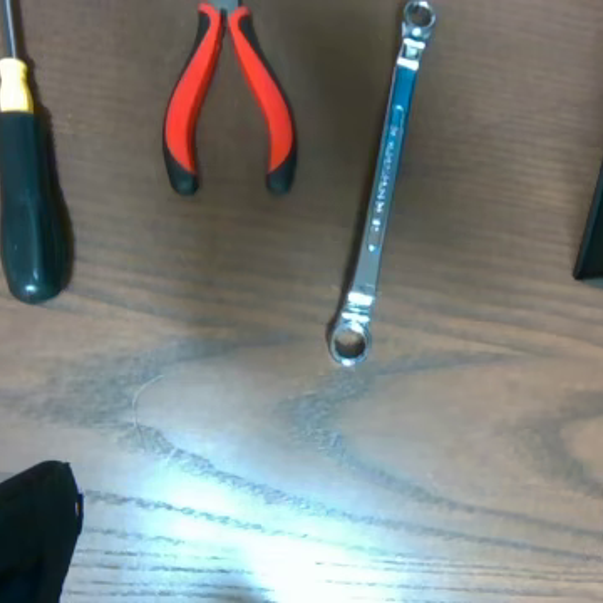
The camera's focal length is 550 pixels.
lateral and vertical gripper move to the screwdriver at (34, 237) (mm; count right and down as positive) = -120, -3
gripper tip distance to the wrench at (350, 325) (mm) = 144
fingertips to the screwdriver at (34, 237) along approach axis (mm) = 128
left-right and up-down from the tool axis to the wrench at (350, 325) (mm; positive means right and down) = 3, 41
